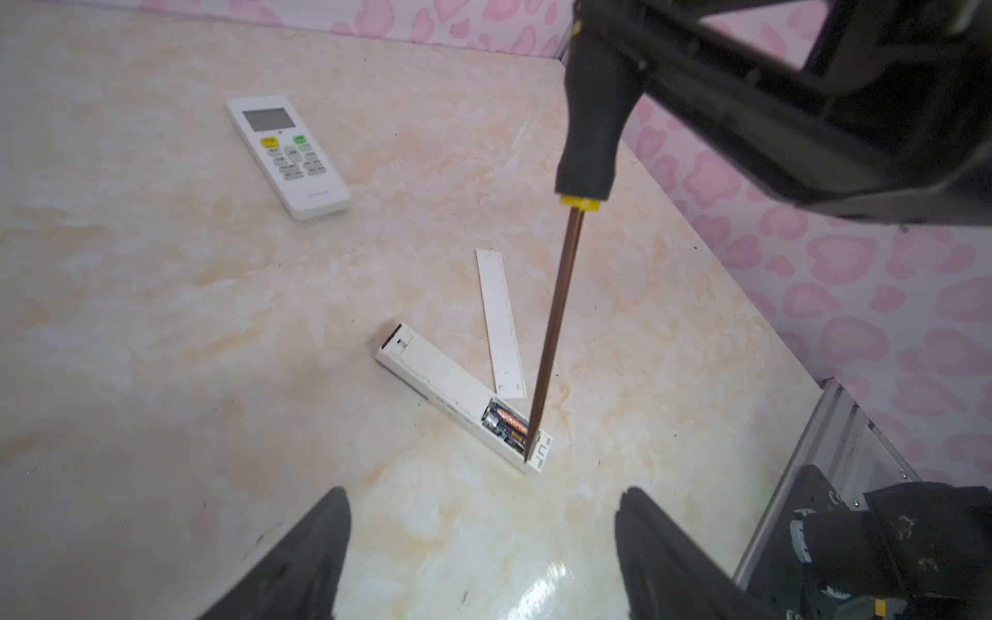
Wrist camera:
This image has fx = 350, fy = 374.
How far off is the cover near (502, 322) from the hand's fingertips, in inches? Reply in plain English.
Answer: That's about 9.8 inches.
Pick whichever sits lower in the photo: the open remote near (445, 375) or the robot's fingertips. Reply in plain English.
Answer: In the photo, the robot's fingertips appear lower than the open remote near (445, 375).
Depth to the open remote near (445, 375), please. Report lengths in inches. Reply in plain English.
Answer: Its depth is about 10.5 inches.
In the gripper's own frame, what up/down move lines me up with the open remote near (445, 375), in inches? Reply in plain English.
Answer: Move the gripper 2.9 inches down.
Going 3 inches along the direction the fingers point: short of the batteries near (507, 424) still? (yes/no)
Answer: yes
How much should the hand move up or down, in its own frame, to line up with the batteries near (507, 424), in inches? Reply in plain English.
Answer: The gripper should go 4.2 inches down.
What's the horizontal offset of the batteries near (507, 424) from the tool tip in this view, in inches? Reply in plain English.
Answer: Probably 0.8 inches right.
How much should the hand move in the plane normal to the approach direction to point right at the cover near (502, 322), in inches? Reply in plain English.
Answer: Go 0.9 inches right and 2.9 inches down.
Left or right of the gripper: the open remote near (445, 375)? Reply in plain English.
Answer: Left, I think.
